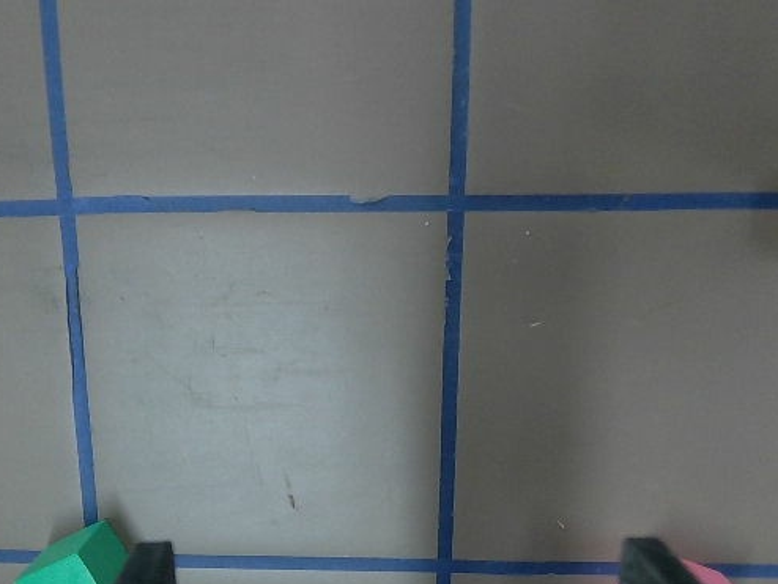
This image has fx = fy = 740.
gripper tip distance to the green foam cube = 36 cm
